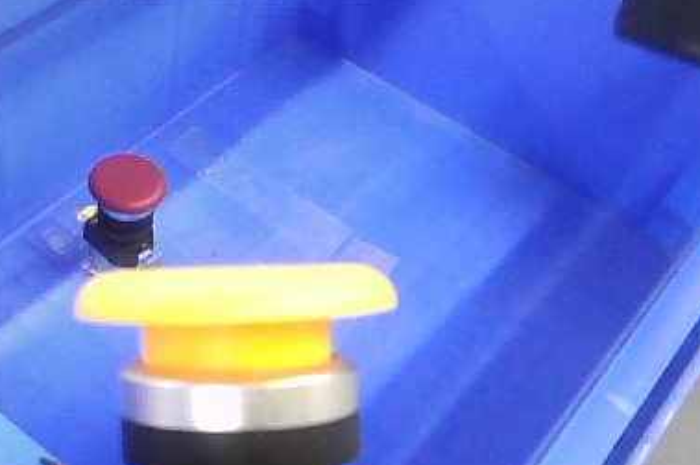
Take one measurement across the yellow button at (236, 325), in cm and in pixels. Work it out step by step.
Actual size: about 1.2 cm
Endpoints: (235, 266), (238, 375)
Size in pixels = sqrt((238 - 235)^2 + (375 - 266)^2) = 109 px
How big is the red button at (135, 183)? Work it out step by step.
Actual size: about 3.8 cm
Endpoints: (89, 183), (167, 183)
Size in pixels = 167 - 89 = 78 px
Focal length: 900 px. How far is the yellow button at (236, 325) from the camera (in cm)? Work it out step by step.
Distance from the camera = focal length * actual size / size in pixels = 900 * 1.2 / 109 = 9.9 cm
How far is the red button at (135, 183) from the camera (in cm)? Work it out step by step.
Distance from the camera = focal length * actual size / size in pixels = 900 * 3.8 / 78 = 43.8 cm
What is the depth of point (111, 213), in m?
0.445
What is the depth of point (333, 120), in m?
0.595
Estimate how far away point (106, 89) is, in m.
0.500
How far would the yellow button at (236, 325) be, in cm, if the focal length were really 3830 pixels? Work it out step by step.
Distance from the camera = focal length * actual size / size in pixels = 3830 * 1.2 / 109 = 42.2 cm
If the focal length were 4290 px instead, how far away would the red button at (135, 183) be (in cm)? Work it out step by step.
Distance from the camera = focal length * actual size / size in pixels = 4290 * 3.8 / 78 = 209.0 cm
